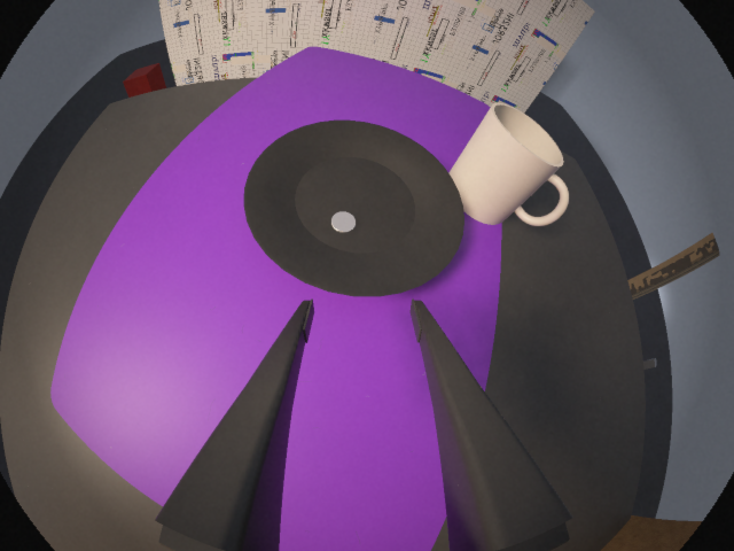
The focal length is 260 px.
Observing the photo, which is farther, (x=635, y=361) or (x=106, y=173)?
(x=635, y=361)

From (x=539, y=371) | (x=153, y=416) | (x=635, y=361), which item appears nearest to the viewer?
(x=153, y=416)

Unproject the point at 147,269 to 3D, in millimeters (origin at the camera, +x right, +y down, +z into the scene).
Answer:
(-188, -5, 166)

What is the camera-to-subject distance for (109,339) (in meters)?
0.14

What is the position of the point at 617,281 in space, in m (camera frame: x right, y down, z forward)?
(0.424, 0.011, 0.292)

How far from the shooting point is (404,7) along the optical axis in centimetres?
33.8

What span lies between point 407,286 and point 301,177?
13.9cm

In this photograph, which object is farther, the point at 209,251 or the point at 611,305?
the point at 611,305

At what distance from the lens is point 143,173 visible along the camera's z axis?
0.20 metres

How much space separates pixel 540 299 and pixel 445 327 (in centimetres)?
12.9

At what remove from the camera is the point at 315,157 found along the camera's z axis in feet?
0.76

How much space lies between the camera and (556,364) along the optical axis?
0.21 m

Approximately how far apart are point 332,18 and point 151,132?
17.76 inches

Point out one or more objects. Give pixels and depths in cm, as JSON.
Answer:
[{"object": "coin", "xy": [343, 222], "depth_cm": 21.1}, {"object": "plate", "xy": [365, 186], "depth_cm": 23.3}, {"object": "mug", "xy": [507, 168], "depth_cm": 18.6}]

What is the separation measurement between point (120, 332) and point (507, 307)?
347mm

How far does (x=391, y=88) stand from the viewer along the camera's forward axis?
331mm

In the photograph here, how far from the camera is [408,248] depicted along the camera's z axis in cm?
21.2

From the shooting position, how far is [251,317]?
17.4 cm
